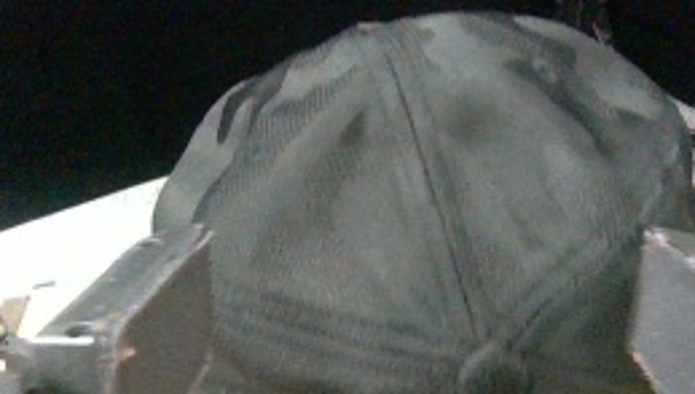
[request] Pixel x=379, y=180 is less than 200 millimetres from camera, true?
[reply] yep
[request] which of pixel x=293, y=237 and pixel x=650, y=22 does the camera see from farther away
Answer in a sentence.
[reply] The more distant is pixel x=650, y=22.
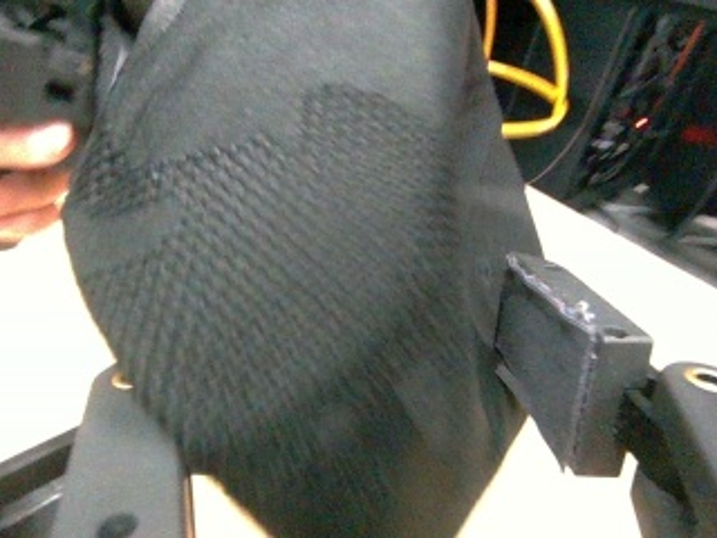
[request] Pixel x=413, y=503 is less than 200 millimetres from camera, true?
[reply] yep
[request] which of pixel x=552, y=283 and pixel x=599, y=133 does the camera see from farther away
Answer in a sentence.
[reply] The more distant is pixel x=599, y=133.
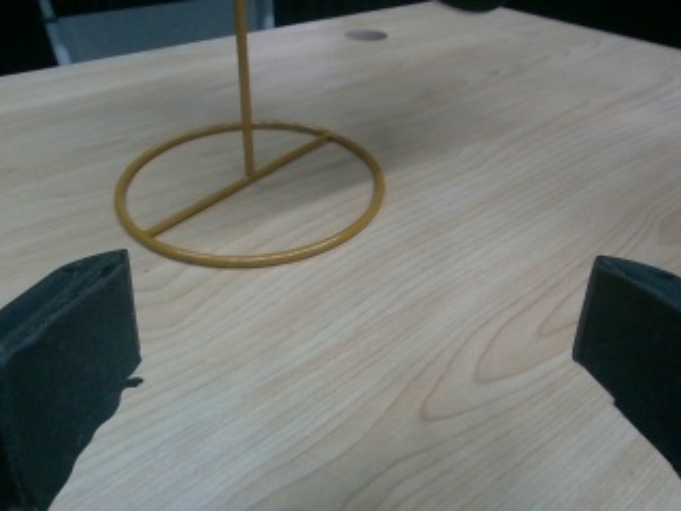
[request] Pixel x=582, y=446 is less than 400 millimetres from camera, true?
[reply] yep
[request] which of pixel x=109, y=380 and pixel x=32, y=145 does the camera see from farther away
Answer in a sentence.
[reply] The more distant is pixel x=32, y=145.
